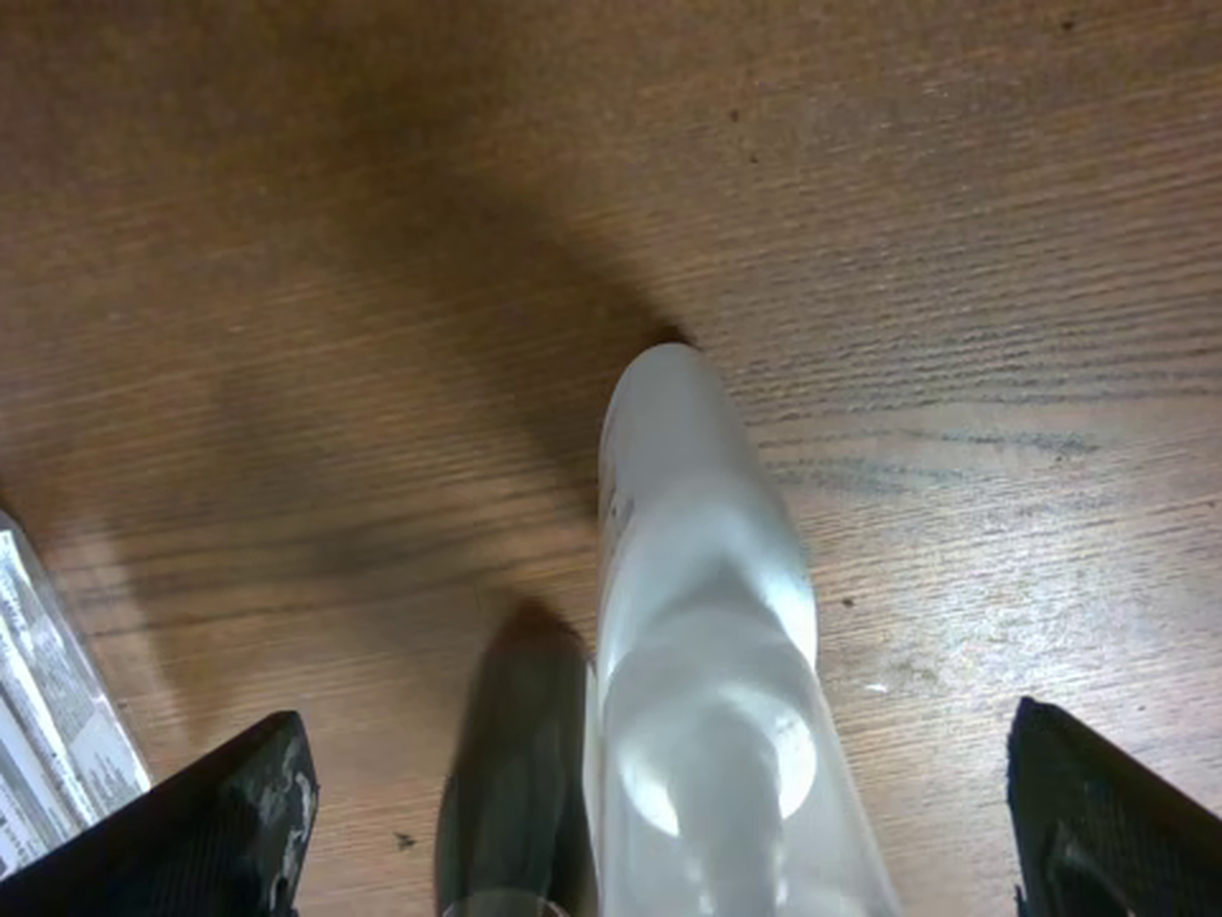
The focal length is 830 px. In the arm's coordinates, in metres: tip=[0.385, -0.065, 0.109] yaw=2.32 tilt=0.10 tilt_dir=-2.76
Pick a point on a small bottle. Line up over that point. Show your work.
Small bottle: at (683, 737)
Going straight down, the gripper lands at: (626, 738)
Gap right in the image ≈ 0.006 m
Gap up in the image ≈ 0.001 m
Image right, in the arm's axes = (cos(yaw), sin(yaw)) = (cos(2.32), sin(2.32)) = (-0.681, 0.732)
Image up, in the arm's axes = (-sin(yaw), cos(yaw)) = (-0.732, -0.681)
Move = gap right * image right + gap up * image up = 0.006 * (-0.681, 0.732) + 0.001 * (-0.732, -0.681) = (-0.005, 0.004) m
Target = tip + move = (0.385, -0.065) + (-0.005, 0.004) = (0.380, -0.061) m
Distance to move = sqrt((-0.005)^2 + 0.004^2) = 0.006 m
Lined up already (within 0.02 m)? 0.006 < 0.02, so yes
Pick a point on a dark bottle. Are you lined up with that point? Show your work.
Dark bottle: at (515, 869)
Going straight down, the gripper lands at: (626, 738)
Gap right in the image ≈ -0.020 m
Gap up in the image ≈ -0.062 m
Image right, in the arm's axes = (cos(yaw), sin(yaw)) = (cos(2.32), sin(2.32)) = (-0.681, 0.732)
Image up, in the arm's axes = (-sin(yaw), cos(yaw)) = (-0.732, -0.681)
Move = gap right * image right + gap up * image up = -0.020 * (-0.681, 0.732) + (-0.062) * (-0.732, -0.681) = (0.059, 0.028) m
Target = tip + move = (0.385, -0.065) + (0.059, 0.028) = (0.444, -0.037) m
Distance to move = sqrt(0.059^2 + 0.028^2) = 0.065 m
Lined up (within 0.02 m)? 0.065 >= 0.02, so no
